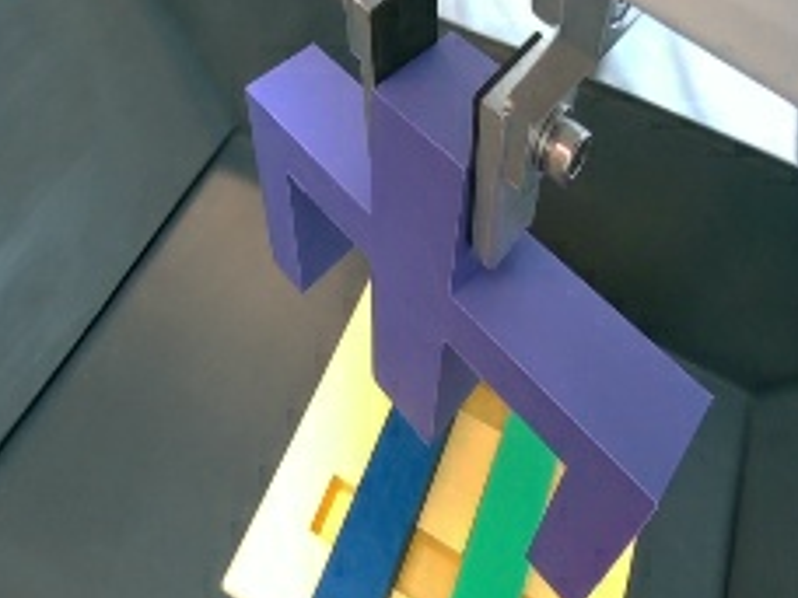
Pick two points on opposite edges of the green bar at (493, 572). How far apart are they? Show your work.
Physical size ≈ 3.4 cm
Edge pixels: (464, 565), (522, 580)
Apparent size = √((522 − 464)² + (580 − 565)²) = 60 px
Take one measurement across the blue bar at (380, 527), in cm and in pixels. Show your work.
Physical size ≈ 3.7 cm
Edge pixels: (347, 516), (406, 537)
Apparent size = √((406 − 347)² + (537 − 516)²) = 63 px
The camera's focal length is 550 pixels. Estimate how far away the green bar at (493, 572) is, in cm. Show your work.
Depth = focal length × physical size / apparent size = 550 × 3.4 / 60 = 31.2 cm
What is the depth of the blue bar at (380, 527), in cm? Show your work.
Depth = focal length × physical size / apparent size = 550 × 3.7 / 63 = 32.3 cm
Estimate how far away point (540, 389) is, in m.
0.135
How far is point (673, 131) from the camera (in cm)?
39.1
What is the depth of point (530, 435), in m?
0.354
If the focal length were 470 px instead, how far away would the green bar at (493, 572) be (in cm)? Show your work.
Depth = focal length × physical size / apparent size = 470 × 3.4 / 60 = 26.6 cm
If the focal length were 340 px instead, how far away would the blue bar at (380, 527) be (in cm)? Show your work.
Depth = focal length × physical size / apparent size = 340 × 3.7 / 63 = 20.0 cm
